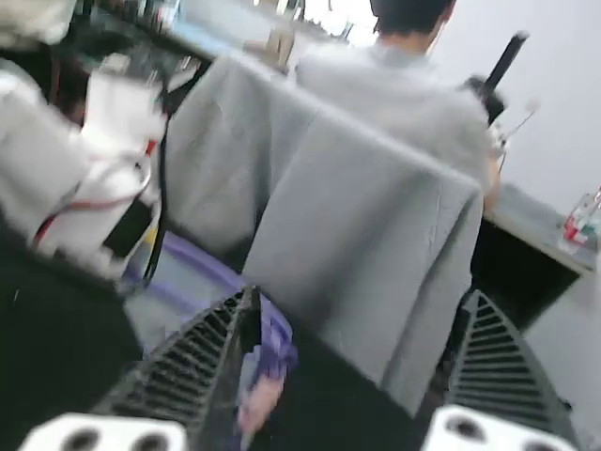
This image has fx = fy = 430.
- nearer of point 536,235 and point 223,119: point 223,119
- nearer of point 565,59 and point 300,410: point 300,410
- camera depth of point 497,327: 10 centimetres
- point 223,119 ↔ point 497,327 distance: 58 centimetres
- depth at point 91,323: 40 centimetres
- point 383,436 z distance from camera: 44 centimetres
